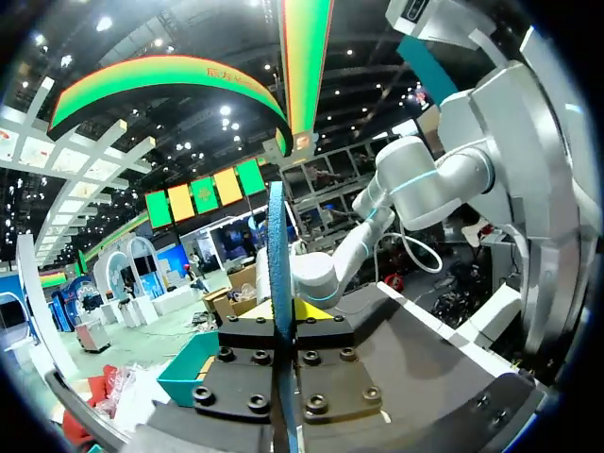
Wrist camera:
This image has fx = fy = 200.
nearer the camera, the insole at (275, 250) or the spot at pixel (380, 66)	the insole at (275, 250)
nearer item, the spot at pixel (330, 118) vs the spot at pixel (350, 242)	the spot at pixel (350, 242)
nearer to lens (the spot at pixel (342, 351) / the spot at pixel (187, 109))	the spot at pixel (342, 351)
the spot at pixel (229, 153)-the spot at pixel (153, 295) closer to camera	the spot at pixel (153, 295)
